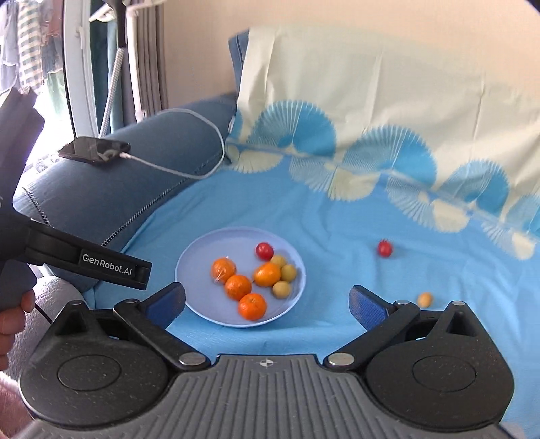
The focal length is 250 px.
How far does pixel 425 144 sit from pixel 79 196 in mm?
790

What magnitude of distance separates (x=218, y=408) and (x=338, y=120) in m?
0.706

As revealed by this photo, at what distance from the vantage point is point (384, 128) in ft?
1.934

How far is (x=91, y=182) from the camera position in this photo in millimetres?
341

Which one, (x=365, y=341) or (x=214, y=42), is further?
(x=214, y=42)

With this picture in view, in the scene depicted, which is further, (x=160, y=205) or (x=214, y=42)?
(x=214, y=42)

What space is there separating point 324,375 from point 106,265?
0.497 feet

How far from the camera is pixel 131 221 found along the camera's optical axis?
427 mm

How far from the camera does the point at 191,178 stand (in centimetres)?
57.9

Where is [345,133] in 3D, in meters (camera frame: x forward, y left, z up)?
(0.636, -0.214, 0.255)

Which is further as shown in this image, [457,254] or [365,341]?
[457,254]

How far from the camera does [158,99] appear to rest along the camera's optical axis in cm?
94.5

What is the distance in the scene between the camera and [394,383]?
0.145ft

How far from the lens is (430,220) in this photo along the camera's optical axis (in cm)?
53.2

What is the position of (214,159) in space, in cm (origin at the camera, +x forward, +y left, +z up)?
(67.1, 14.6, 18.4)

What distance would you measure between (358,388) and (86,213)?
42.1 centimetres

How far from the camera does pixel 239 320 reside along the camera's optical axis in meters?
0.322

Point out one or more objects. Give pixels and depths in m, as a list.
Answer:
- red tomato [264, 251]: 0.406 m
- phone [95, 150]: 0.369 m
- small yellow fruit [424, 299]: 0.341 m
- pale blue plate [199, 257]: 0.401 m
